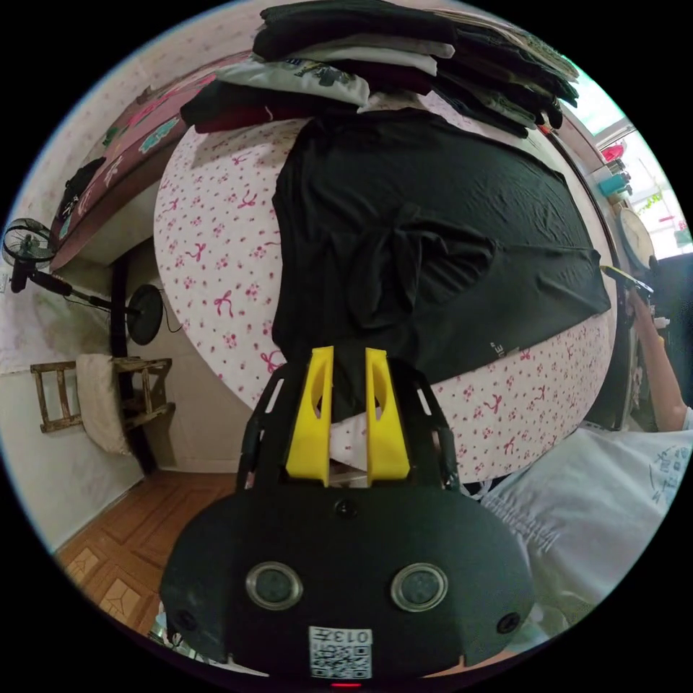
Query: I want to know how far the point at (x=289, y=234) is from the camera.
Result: 0.199 m
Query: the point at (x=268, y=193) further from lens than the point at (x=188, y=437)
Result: no
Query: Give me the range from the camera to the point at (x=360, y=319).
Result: 0.204 m
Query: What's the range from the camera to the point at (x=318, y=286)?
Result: 0.201 m
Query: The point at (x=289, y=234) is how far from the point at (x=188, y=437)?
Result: 1.324 m
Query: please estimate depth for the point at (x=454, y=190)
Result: 0.212 m
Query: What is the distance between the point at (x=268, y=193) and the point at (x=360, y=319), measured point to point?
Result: 0.200 m
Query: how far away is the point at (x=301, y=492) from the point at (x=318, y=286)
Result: 0.186 m
